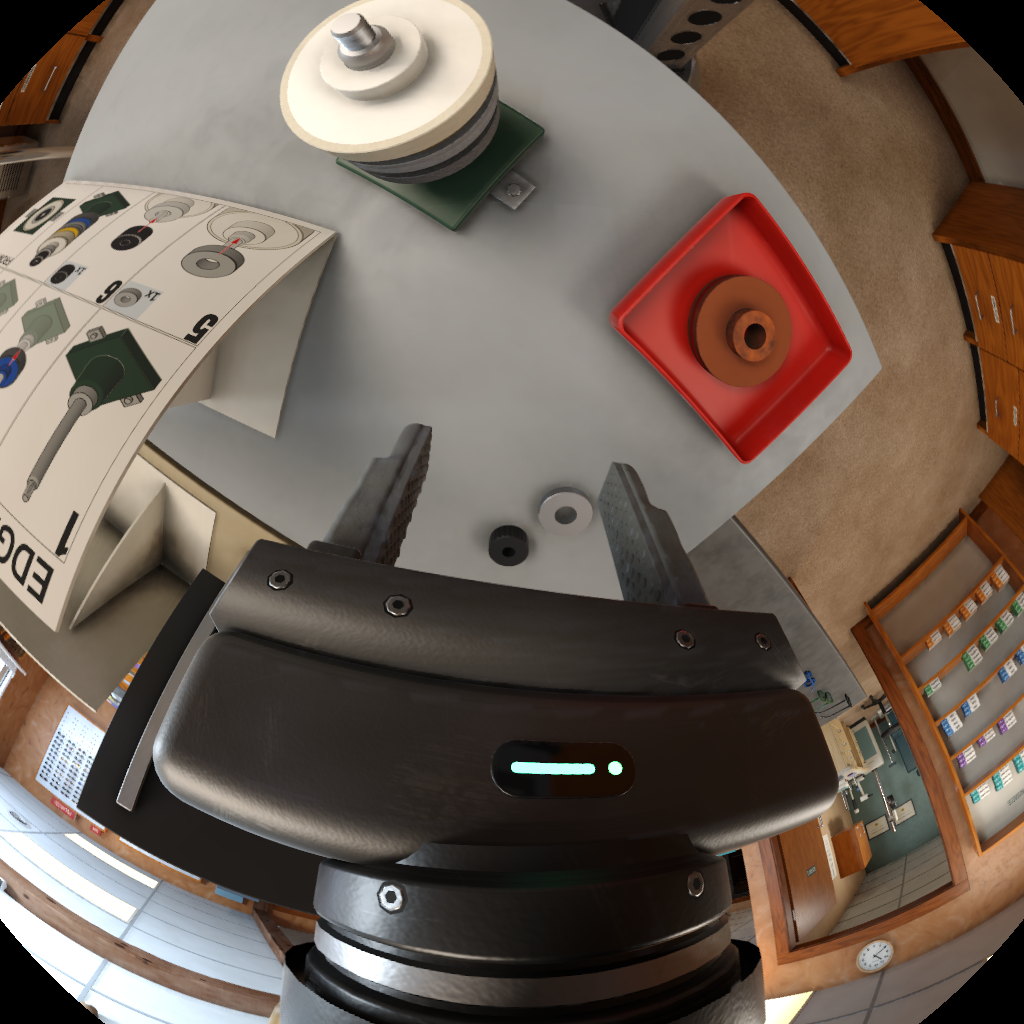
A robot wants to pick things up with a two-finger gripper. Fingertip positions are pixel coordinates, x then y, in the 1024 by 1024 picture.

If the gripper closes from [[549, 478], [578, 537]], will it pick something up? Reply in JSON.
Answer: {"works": true}

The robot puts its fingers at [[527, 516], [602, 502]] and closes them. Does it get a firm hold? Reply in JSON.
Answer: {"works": true}

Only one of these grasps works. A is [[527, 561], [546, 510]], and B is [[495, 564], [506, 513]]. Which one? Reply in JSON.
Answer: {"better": "B", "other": "slips"}

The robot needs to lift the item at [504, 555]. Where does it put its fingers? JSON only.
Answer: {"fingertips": [[478, 540], [538, 542]]}

